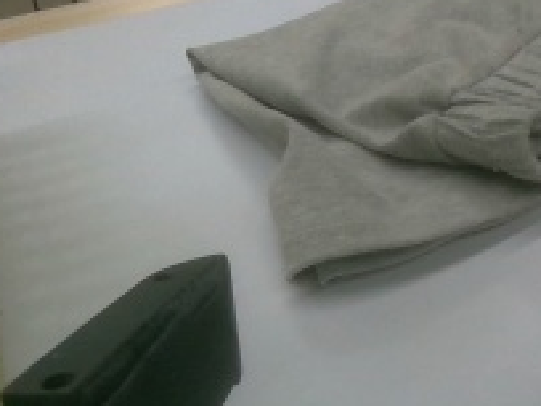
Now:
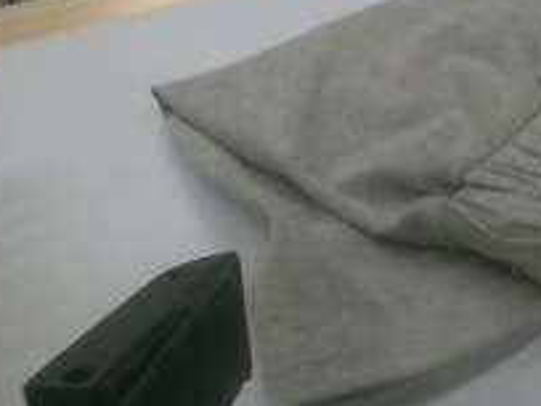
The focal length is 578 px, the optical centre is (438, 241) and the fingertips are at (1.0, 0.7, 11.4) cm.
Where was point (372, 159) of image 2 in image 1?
[375, 94]
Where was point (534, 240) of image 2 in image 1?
[508, 132]
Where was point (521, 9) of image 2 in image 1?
out of view
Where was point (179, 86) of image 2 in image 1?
[209, 48]
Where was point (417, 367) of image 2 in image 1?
[412, 239]
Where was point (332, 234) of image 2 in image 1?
[341, 149]
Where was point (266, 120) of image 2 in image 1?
[285, 70]
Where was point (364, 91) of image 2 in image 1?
[369, 49]
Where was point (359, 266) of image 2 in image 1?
[364, 174]
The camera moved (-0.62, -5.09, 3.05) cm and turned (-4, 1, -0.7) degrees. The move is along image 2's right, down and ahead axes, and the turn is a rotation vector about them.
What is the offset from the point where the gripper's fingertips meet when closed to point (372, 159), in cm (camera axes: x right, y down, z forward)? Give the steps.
Match in image 1: (375, 94)
Lens distortion: small
Corrected for the turn = (375, 94) rotated by (4, -1, 0.7) degrees = (365, 49)
Shift in y = 49 - 159 = -110 px
Pixels from centre = 49 - 241 = -192 px
Depth = (focal length * move down - pixels from centre * move ahead) / shift = (578 * (-5.09) - (-192) * 3.05) / (-110) = (-2942.02 - (-585.6)) / (-110) = -2356.42 / (-110) = 21.4 cm
Right of the camera = (x - centre x) * depth / focal length = (372 - 438) * 21.4 / 578 = -2.4 cm
Down from the camera = (y - centre y) * depth / focal length = (159 - 241) * 21.4 / 578 = -3.0 cm
Offset = (right, down, depth) - fingertips = (-2.4, -3.0, 21.4) - (1.0, 0.7, 11.4) = (-3.4, -3.7, 10.0) cm
If I closed now, would that point be between the fingertips? no
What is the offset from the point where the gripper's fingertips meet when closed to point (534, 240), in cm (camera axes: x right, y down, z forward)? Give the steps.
Match in image 1: (508, 132)
Lens distortion: small
Corrected for the turn = (508, 132) rotated by (4, -1, 0.7) degrees = (500, 91)
Shift in y = 91 - 240 = -149 px
Pixels from centre = 91 - 241 = -150 px
Depth = (focal length * move down - pixels from centre * move ahead) / shift = (578 * (-5.09) - (-150) * 3.05) / (-149) = (-2942.02 - (-457.5)) / (-149) = -2484.52 / (-149) = 16.7 cm
Right of the camera = (x - centre x) * depth / focal length = (534 - 438) * 16.7 / 578 = 2.8 cm
Down from the camera = (y - centre y) * depth / focal length = (240 - 241) * 16.7 / 578 = 0.0 cm
Offset = (right, down, depth) - fingertips = (2.8, 0.0, 16.7) - (1.0, 0.7, 11.4) = (1.8, -0.7, 5.3) cm
If I closed now, would that point be between the fingertips? no
